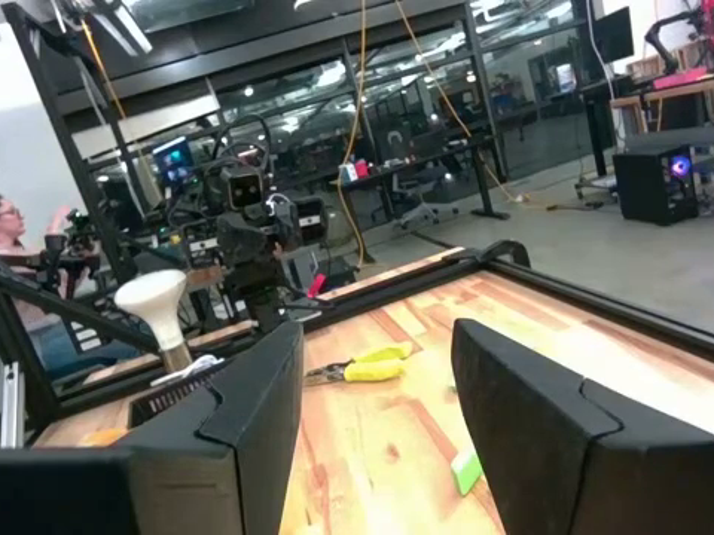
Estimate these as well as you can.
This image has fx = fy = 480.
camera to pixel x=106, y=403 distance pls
72.4 centimetres
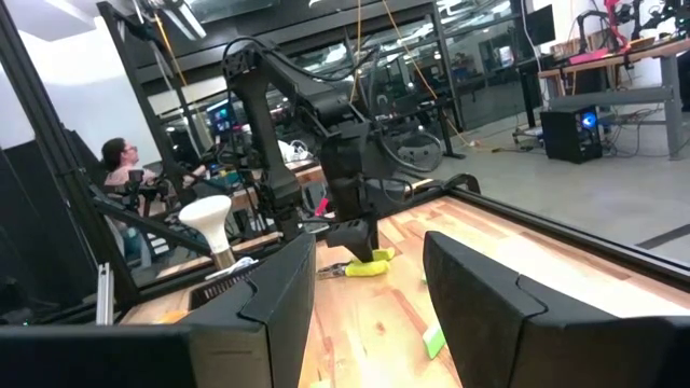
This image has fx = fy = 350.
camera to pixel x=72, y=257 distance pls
315.1 centimetres
